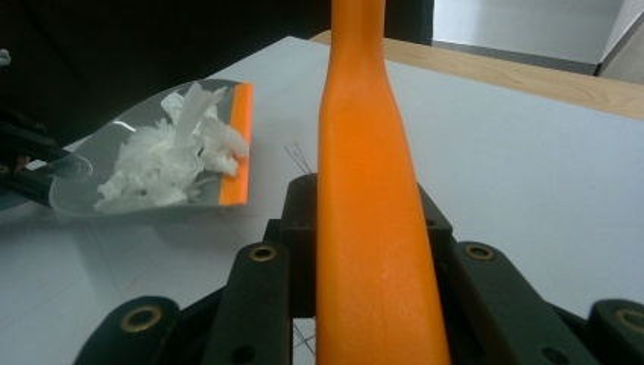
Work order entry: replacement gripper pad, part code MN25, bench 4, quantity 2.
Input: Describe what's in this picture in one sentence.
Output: A black gripper holds an orange handle over a white surface, with a clear dustpan full of crumpled white scraps off to the left.
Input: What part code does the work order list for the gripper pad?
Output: The part code listed is MN25.
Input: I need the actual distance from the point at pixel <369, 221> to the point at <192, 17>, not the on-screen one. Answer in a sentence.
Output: The Euclidean distance from the point at pixel <369, 221> to the point at <192, 17> measures 1216 mm.
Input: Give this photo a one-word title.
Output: Cleanup
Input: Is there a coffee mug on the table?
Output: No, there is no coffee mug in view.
